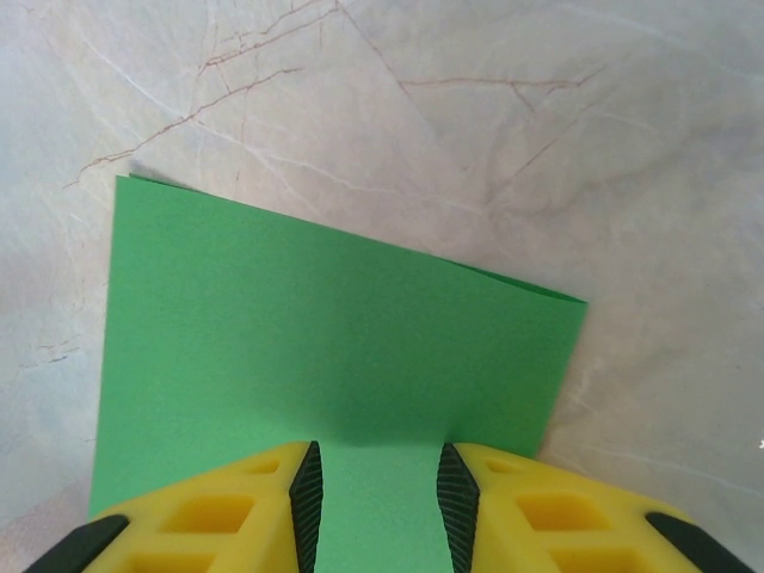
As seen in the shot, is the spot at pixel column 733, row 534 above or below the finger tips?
below
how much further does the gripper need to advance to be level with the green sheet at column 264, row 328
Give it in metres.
approx. 0.017 m
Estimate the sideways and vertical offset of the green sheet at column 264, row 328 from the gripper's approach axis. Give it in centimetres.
left: 2.5 cm, up: 2.1 cm
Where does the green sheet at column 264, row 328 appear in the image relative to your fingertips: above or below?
above
